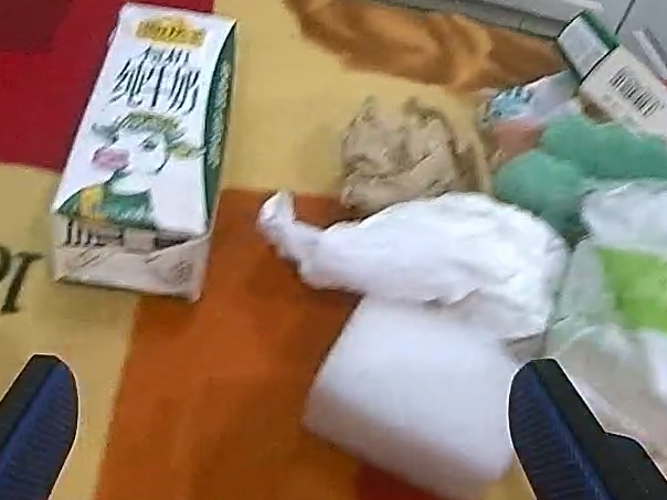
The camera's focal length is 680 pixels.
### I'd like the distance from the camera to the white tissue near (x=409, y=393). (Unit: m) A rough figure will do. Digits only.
0.17

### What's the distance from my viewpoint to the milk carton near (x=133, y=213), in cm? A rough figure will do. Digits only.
19

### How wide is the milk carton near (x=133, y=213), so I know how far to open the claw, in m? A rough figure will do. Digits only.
0.05

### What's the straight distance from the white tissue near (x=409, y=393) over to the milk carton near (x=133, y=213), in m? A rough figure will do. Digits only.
0.09

